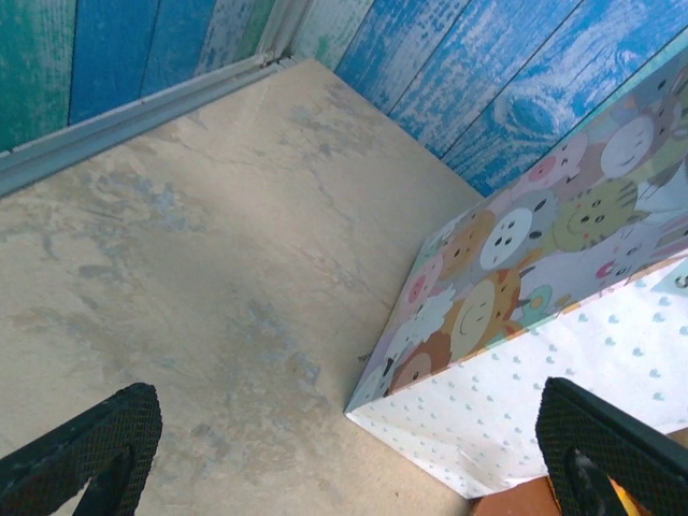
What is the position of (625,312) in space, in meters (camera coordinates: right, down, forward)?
(0.097, 0.019, 0.145)

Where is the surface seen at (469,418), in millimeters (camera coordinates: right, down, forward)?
(64, 83, 217)

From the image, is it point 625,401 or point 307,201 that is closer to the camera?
point 625,401

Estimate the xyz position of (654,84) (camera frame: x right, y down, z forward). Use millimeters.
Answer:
(168, -95, 226)

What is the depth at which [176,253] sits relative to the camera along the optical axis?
0.979 ft

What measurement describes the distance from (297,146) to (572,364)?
1.116ft

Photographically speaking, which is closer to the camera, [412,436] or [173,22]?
[412,436]

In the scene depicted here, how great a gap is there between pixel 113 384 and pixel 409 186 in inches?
14.40

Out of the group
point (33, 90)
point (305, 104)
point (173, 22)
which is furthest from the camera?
point (305, 104)

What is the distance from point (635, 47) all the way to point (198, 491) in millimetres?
561

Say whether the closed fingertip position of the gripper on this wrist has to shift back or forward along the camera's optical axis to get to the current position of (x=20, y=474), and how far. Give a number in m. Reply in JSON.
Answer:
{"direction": "back", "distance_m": 0.036}

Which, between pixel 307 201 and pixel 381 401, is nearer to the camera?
pixel 381 401

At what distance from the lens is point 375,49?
54.1 cm

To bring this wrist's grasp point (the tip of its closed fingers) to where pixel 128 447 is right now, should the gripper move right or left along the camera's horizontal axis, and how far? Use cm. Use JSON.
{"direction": "left", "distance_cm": 4.4}

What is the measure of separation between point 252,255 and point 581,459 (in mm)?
278

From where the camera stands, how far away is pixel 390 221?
439 mm

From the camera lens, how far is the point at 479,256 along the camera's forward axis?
0.859 ft

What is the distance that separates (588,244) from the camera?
17.9cm

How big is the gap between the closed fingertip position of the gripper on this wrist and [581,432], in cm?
4.7

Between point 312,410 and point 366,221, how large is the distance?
7.88 inches

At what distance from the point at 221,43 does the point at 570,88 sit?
1.321 ft

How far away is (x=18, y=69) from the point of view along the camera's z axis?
0.924ft

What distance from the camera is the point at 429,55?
1.704 ft

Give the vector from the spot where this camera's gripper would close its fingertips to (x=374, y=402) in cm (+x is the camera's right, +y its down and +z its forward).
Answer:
(1.7, 5.7, 16.7)

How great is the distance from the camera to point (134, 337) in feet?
0.829

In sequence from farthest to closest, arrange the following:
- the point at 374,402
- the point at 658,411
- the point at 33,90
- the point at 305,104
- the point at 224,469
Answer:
the point at 305,104 → the point at 33,90 → the point at 374,402 → the point at 224,469 → the point at 658,411

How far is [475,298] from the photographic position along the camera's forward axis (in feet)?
0.755
